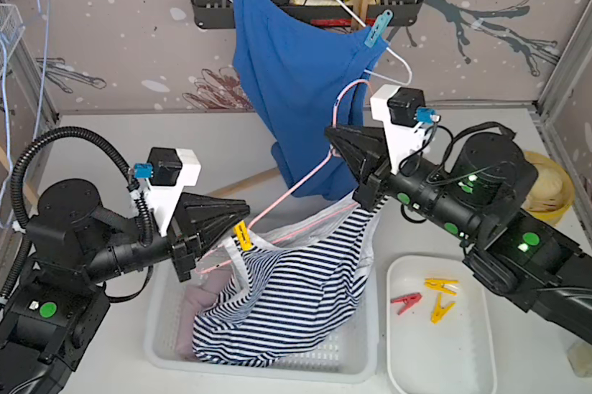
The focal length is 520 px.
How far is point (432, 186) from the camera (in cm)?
56.0
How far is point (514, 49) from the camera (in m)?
1.20
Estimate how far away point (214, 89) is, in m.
1.24
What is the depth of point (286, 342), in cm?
79.8
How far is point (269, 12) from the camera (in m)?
0.83
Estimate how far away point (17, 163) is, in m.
0.45
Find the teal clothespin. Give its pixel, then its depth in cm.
(377, 32), 71.7 cm
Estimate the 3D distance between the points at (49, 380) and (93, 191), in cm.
17.3
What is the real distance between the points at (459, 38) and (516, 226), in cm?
73.6
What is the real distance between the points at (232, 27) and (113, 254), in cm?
48.9
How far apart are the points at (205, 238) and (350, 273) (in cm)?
32.1
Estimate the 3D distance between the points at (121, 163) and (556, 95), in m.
1.09
